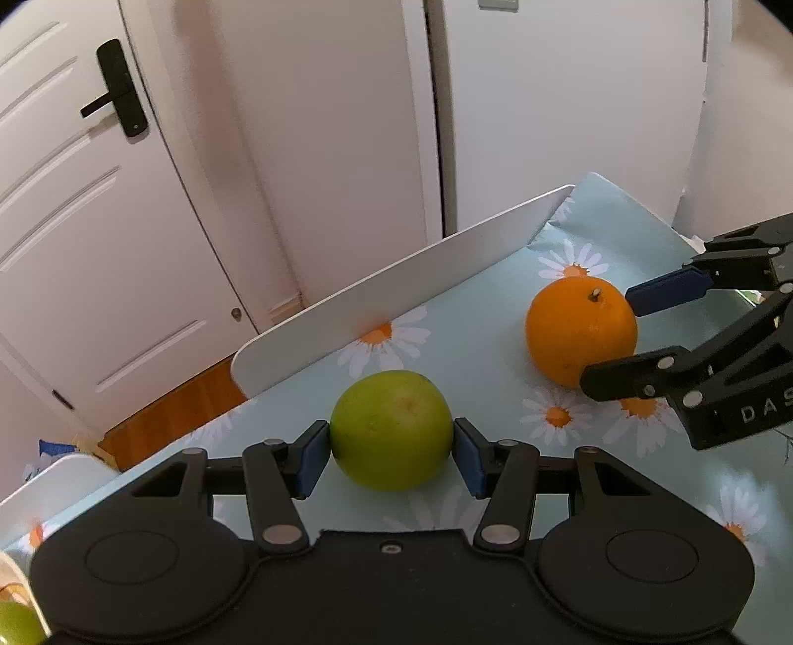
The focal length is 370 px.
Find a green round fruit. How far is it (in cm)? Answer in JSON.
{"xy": [392, 419], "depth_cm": 12.4}
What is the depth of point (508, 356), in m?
0.198
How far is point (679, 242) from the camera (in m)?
0.178
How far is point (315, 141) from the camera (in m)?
0.407
